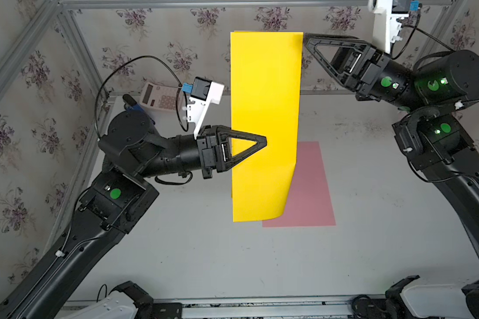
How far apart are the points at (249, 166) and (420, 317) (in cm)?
46.9
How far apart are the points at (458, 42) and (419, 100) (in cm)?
71.6
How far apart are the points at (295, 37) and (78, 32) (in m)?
0.859
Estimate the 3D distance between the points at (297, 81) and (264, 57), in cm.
6.2
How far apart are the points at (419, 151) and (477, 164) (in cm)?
7.8
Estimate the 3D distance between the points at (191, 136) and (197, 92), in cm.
7.0
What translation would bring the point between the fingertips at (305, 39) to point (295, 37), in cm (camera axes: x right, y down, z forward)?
-1.3, -0.6, 1.2
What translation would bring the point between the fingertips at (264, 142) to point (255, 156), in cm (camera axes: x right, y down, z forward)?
-1.4, 2.2, 0.3
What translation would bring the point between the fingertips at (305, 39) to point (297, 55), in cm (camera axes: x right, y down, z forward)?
-0.9, 1.8, 2.2
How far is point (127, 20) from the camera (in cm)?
103.2
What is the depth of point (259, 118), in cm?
49.7
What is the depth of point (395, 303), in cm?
66.5
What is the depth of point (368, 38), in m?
1.109
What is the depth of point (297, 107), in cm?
49.4
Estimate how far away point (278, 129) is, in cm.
49.7
